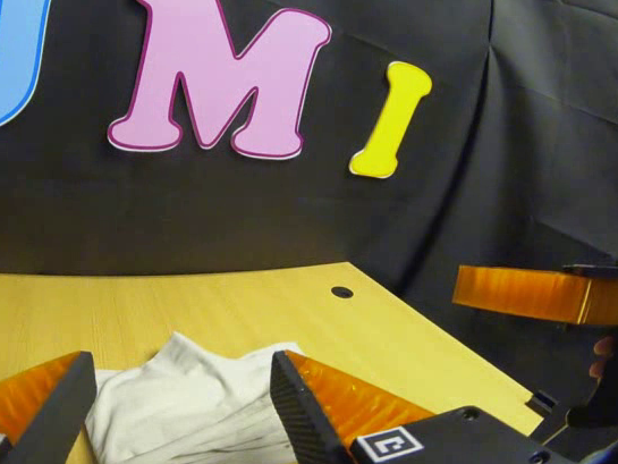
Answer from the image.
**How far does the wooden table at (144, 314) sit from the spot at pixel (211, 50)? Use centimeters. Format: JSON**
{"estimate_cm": 49.9}

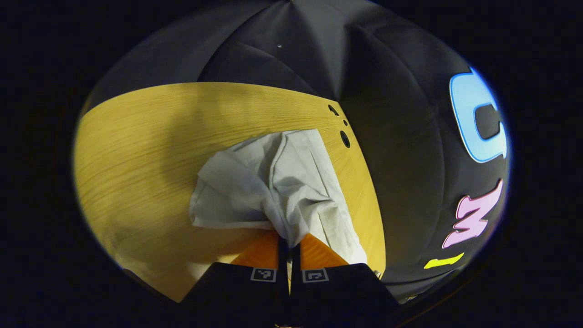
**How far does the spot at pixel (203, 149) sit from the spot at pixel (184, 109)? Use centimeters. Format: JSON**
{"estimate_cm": 4.7}

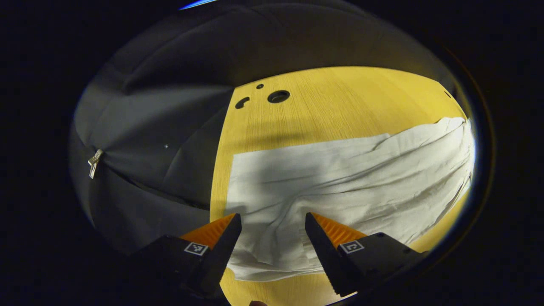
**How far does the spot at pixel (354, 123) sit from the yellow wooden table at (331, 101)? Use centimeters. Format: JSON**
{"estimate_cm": 7.5}

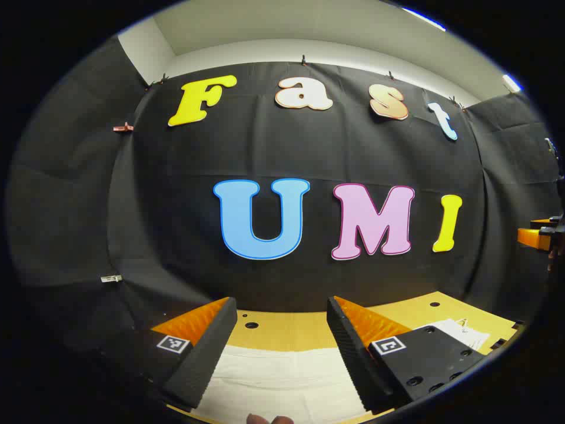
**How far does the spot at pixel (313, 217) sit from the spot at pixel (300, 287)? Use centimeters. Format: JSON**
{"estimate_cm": 29.6}

